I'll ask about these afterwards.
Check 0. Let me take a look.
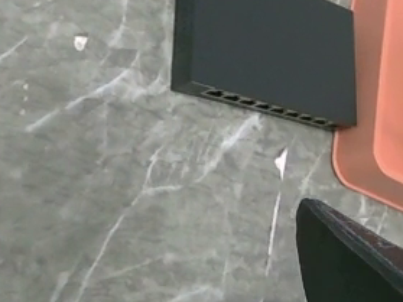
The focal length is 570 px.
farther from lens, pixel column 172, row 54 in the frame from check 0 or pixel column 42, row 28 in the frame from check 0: pixel column 172, row 54 in the frame from check 0
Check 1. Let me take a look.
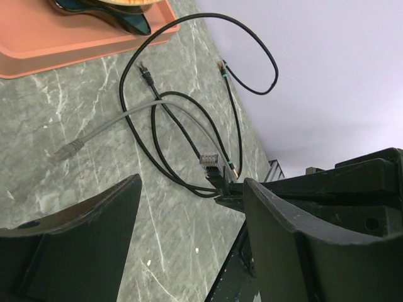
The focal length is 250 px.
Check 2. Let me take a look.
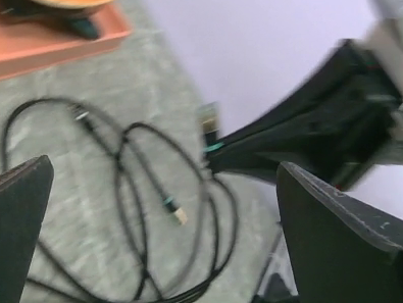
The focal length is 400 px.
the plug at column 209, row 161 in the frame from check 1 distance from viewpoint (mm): 149
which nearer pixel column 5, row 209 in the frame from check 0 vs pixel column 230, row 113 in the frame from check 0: pixel column 5, row 209 in the frame from check 0
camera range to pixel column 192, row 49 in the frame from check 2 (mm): 851
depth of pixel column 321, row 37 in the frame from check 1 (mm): 602
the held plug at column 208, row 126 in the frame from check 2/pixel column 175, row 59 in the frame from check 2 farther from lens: pixel column 175, row 59 in the frame from check 2
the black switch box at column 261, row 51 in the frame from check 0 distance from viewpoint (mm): 408
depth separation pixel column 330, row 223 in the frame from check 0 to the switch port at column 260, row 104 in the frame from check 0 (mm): 292
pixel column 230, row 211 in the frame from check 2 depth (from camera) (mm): 703
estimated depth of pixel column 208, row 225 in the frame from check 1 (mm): 473
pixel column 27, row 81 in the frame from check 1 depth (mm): 283
